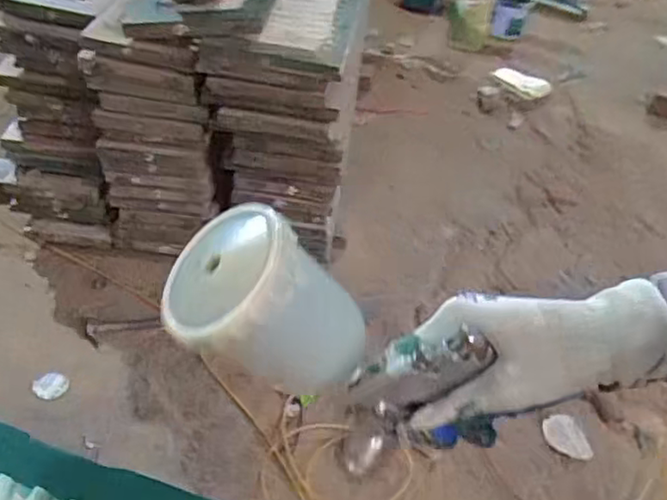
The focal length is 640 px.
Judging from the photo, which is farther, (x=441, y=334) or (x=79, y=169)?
(x=79, y=169)

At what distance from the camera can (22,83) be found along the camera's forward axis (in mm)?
1779

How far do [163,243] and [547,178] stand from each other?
1.44m

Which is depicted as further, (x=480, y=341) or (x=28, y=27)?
(x=28, y=27)

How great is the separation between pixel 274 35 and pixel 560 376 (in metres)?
1.34

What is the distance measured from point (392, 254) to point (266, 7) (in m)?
0.88

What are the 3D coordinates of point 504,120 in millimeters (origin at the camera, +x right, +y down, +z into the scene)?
(709, -539, 2857)

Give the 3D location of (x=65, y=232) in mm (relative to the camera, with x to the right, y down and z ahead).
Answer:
(-859, -57, 1988)

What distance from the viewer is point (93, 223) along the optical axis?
1956 millimetres

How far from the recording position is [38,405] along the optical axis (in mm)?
1537

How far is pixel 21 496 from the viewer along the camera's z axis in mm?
594

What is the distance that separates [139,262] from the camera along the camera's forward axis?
6.540 feet

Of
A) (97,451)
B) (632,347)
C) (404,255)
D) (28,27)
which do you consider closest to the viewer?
(632,347)

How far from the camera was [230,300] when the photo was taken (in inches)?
13.02

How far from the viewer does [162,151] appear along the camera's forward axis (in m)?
1.72

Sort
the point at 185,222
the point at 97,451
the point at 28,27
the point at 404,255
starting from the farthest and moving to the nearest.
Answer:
the point at 404,255, the point at 185,222, the point at 28,27, the point at 97,451

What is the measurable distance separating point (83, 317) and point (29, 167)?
1.763 ft

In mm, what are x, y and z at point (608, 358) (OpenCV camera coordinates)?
(144, 58, 354)

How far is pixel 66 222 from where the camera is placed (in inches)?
78.20

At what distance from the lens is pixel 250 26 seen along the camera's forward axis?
1.52m

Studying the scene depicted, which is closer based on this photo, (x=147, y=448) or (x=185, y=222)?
(x=147, y=448)

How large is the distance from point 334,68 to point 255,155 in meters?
0.33

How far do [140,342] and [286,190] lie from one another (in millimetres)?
583
